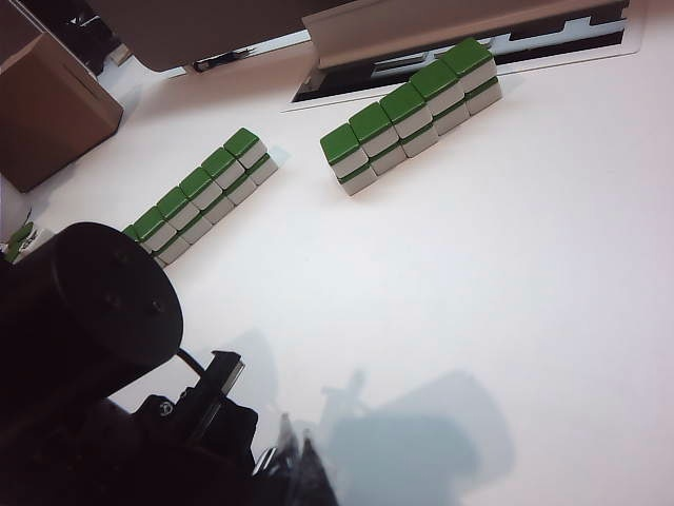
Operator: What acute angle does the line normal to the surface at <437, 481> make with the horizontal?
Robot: about 90 deg
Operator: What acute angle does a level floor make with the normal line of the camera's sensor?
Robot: about 43 deg
